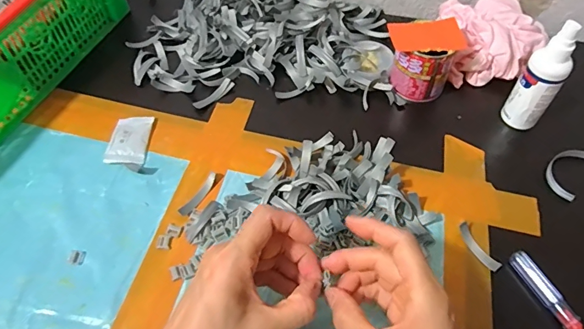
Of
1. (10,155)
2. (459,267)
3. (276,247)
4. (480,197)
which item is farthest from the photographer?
(10,155)

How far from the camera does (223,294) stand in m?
0.270

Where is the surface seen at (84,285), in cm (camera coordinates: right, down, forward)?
(-17.8, 10.3, 37.5)

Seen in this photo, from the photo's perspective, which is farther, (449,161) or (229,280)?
(449,161)

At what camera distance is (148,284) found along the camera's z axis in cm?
37.2

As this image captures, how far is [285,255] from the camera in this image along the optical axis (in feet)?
1.045

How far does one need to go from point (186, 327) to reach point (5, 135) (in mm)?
344

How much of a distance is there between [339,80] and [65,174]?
12.46 inches

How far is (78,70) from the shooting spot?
1.740ft

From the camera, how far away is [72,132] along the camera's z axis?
1.543ft

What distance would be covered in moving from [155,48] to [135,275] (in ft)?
0.998

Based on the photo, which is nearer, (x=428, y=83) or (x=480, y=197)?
(x=480, y=197)

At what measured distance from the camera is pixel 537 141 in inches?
17.85

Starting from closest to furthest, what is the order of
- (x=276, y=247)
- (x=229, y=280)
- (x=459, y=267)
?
(x=229, y=280)
(x=276, y=247)
(x=459, y=267)

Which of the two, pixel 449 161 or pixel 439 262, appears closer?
pixel 439 262

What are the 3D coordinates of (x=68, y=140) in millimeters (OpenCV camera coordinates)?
(-240, -27, 461)

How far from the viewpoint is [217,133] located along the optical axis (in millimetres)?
465

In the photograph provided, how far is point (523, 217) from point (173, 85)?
0.410 m

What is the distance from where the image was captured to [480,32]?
0.482m

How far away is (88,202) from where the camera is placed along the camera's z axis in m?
0.419

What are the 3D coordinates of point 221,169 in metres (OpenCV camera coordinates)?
(-0.072, 0.005, 0.436)

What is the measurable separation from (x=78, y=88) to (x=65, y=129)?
0.066m

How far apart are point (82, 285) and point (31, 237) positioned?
73 mm
